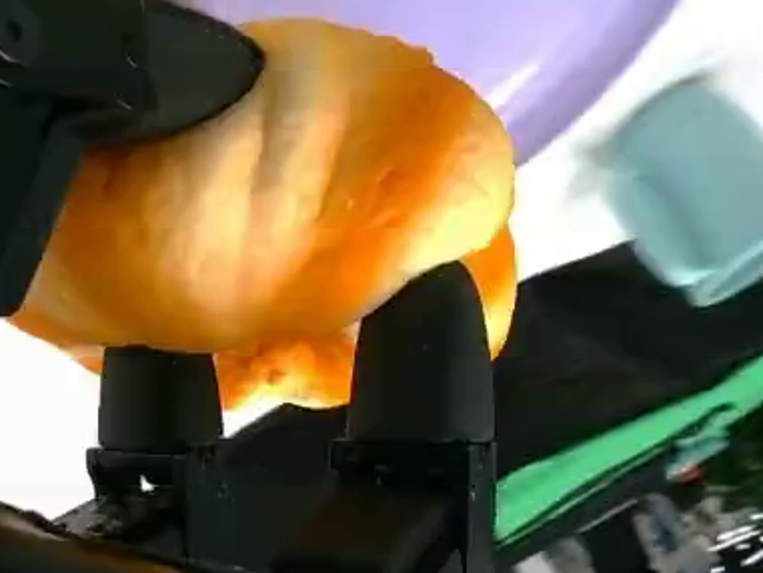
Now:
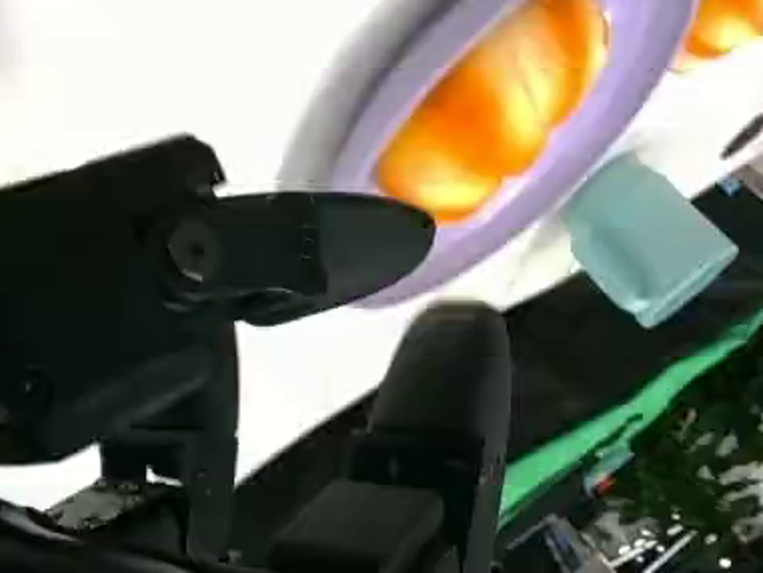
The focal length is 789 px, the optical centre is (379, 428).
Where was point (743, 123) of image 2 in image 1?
out of view
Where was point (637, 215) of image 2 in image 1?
[698, 160]
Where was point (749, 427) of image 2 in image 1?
out of view
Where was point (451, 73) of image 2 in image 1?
out of view
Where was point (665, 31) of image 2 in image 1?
out of view
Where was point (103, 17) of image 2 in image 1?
out of view
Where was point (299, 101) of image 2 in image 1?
out of view
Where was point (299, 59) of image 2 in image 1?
out of view
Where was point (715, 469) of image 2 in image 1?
out of view
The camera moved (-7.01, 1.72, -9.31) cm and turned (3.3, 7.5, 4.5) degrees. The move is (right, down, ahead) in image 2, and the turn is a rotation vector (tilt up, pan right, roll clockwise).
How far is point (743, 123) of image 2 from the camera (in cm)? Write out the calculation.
Same point in image 1: out of view, so can't triangulate
Depth ≈ 64.6 cm
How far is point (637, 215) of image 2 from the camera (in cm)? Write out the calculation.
Same point in image 1: (698, 160)
Lens distortion: small
With the camera's turn undone = (698, 160) rotated by (-3.3, -7.5, -4.5) degrees = (560, 201)
Shift in x = 560 - 637 = -77 px
Pixels from centre = 560 - 379 = 181 px
Depth = (focal length * move right - pixels from centre * move ahead) / shift = (789 * (-7.01) - 181 * (-9.31)) / (-77) = (-5530.89 - (-1685.11)) / (-77) = -3845.78 / (-77) = 49.9 cm
